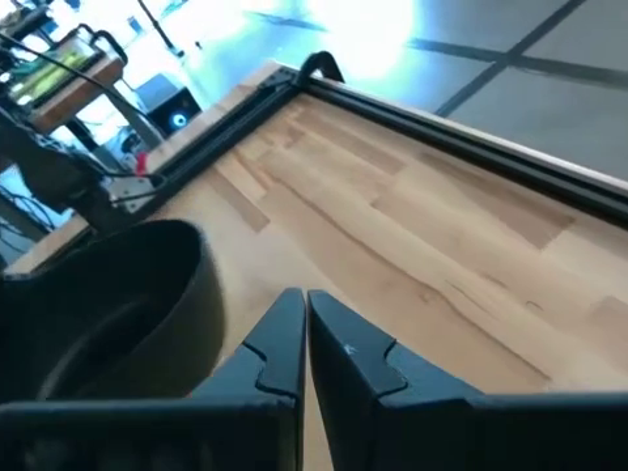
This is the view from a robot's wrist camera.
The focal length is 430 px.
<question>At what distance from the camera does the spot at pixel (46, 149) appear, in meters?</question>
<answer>Its depth is about 0.506 m.</answer>
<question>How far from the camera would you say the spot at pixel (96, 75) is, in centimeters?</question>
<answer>Looks like 147.3 cm.</answer>
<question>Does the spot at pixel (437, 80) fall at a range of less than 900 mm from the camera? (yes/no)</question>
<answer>No.</answer>
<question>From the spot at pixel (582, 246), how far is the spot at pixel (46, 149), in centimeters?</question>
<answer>Looks like 57.7 cm.</answer>
